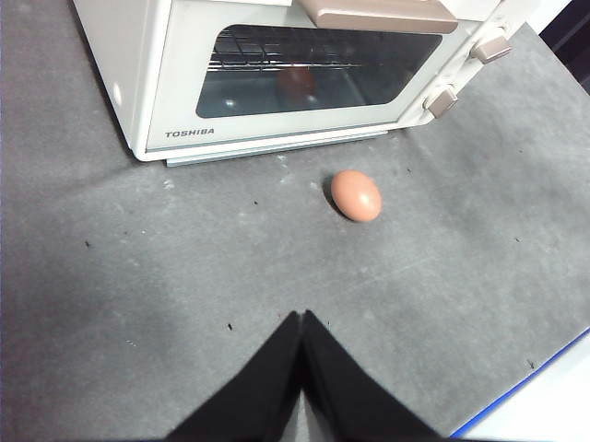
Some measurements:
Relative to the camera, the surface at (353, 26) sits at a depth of 0.270 meters.
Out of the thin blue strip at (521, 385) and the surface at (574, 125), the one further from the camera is the surface at (574, 125).
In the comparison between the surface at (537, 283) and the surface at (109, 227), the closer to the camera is the surface at (109, 227).
